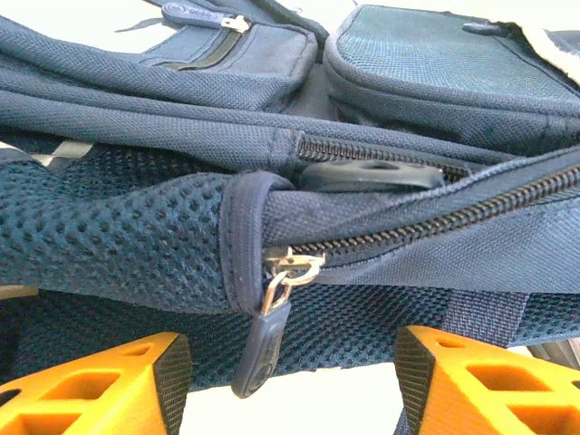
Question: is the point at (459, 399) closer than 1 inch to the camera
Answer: No.

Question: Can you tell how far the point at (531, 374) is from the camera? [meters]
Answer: The camera is 0.065 meters from the point at (531, 374).

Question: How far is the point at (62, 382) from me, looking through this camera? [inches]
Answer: It's 2.7 inches away.

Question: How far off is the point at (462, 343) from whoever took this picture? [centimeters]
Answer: 7.8 centimeters.

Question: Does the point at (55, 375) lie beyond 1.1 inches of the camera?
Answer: Yes.

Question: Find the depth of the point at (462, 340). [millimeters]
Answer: It's roughly 79 millimeters from the lens.

